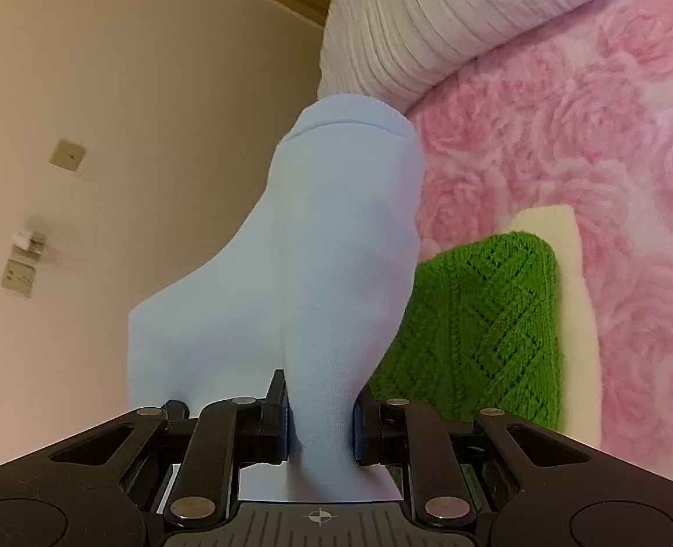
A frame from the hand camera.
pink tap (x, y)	No pink tap visible
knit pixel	483,317
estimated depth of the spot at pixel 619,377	0.27 m
